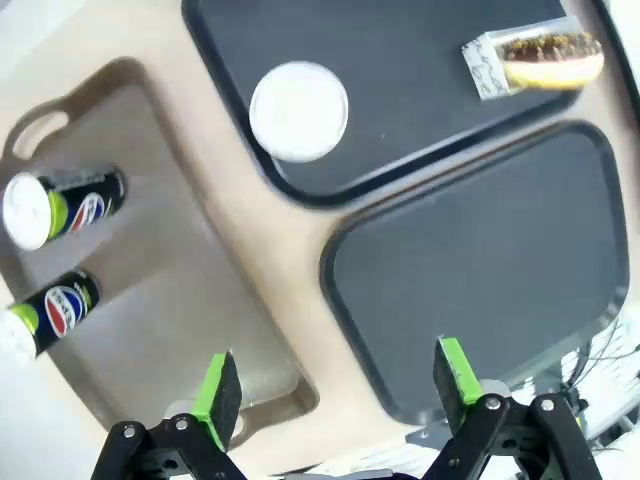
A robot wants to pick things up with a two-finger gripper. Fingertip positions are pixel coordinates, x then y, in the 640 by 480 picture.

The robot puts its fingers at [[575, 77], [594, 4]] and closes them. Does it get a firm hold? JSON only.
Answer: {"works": false, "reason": "finger_hits_object"}

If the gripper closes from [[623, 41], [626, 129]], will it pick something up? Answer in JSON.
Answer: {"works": false, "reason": "misses"}

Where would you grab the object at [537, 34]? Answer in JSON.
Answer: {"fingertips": [[557, 10], [559, 107]]}

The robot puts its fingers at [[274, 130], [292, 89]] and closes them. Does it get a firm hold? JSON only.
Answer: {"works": false, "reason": "too_narrow"}

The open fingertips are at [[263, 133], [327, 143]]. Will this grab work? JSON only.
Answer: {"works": false, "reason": "too_narrow"}

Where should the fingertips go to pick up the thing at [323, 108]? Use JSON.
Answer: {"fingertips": [[249, 148], [353, 85]]}

